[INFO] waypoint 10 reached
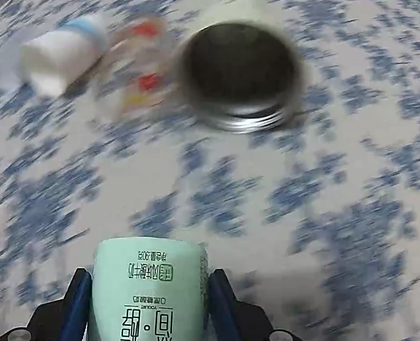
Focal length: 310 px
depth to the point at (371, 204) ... 19.7 centimetres
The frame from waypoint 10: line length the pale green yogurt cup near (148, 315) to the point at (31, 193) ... 18.5 centimetres
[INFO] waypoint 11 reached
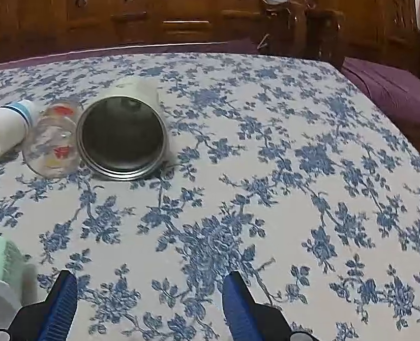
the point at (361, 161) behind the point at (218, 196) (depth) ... 7.0 centimetres
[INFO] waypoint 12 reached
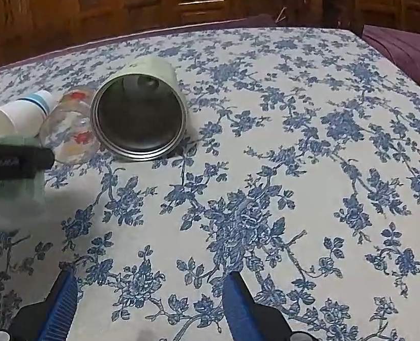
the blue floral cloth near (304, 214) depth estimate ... 24.0 centimetres
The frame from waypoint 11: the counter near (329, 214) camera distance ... 28.8 centimetres
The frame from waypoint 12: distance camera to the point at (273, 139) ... 32.2 centimetres
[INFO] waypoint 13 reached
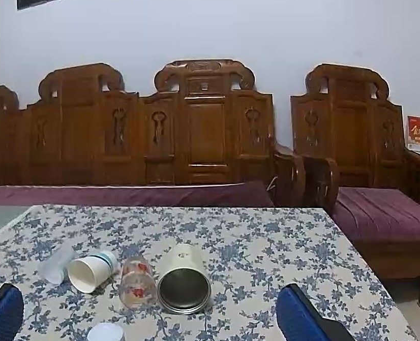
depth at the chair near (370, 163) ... 159.0 centimetres
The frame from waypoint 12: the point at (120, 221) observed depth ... 24.7 centimetres
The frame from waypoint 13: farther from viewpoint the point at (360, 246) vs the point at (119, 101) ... the point at (119, 101)
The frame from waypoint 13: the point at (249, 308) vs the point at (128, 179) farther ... the point at (128, 179)
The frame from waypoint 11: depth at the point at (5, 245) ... 18.2 centimetres
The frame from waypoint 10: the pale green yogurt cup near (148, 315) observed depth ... 9.2 centimetres
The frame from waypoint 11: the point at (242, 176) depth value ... 33.0 centimetres
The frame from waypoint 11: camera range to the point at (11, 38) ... 125.2 centimetres
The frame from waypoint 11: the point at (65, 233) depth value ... 25.1 centimetres
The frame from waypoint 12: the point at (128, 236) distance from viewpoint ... 23.4 centimetres
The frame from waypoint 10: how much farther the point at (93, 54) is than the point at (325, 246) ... 11.1 centimetres
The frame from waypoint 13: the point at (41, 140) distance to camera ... 165.3 centimetres
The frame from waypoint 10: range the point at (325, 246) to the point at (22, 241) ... 21.5 centimetres
